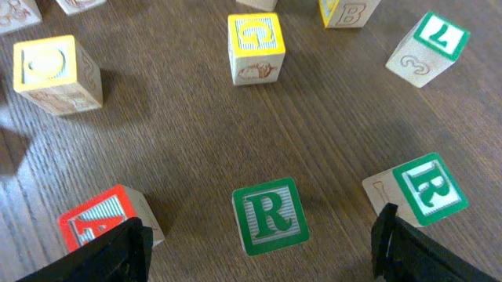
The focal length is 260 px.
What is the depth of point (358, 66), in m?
0.188
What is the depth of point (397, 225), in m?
0.081
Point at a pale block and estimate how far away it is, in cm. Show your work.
Position in the image: (56, 70)
Edges: (50, 38), (62, 114)
Apparent size = sqrt((62 - 50)^2 + (114 - 38)^2) = 77 px
Physical size ≈ 4.3 cm
Depth = focal length * physical size / apparent size = 260 * 4.3 / 77 = 14.5 cm
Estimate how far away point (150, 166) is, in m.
0.151
